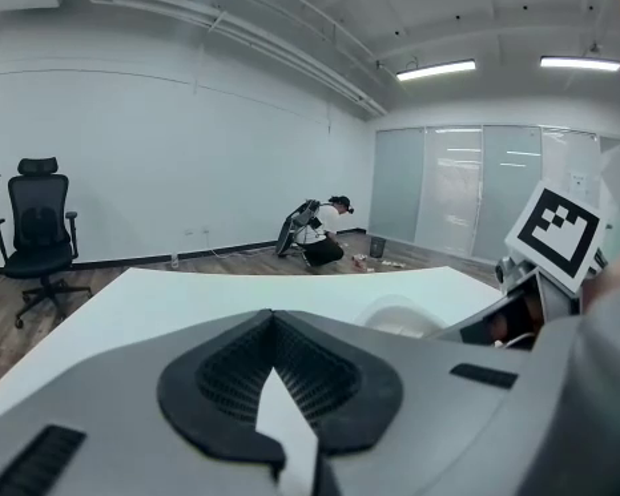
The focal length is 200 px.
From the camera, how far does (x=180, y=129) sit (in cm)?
166.2

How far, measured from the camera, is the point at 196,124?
1769 millimetres

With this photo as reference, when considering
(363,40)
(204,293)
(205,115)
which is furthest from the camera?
(363,40)

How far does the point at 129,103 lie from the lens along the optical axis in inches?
46.44

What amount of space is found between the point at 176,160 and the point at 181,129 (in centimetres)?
36.1

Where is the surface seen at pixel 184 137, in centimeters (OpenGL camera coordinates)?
(-137.3, 121.4, -172.6)

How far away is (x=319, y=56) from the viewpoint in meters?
2.450

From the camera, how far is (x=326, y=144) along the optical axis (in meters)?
3.383

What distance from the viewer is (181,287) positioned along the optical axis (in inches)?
13.54

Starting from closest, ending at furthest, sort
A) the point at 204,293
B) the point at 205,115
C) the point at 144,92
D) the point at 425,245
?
the point at 204,293 < the point at 144,92 < the point at 205,115 < the point at 425,245

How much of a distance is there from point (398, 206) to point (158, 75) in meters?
4.623

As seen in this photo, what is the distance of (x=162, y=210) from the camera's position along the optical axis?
181.8 cm

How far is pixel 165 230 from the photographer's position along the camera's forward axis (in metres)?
1.904

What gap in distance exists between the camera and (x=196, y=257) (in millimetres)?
2264

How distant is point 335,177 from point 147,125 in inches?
127.98

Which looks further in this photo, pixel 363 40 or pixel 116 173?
pixel 363 40

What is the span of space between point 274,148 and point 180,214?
162.1 centimetres

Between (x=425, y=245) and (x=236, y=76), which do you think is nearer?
(x=236, y=76)

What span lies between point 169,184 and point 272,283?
2107mm

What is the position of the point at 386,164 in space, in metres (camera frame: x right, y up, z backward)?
(1.719, 1.769, -4.107)

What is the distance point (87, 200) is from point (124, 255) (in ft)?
2.379

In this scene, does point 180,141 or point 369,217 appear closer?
point 180,141

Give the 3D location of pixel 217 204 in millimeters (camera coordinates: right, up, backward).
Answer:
(-1145, 534, -2273)
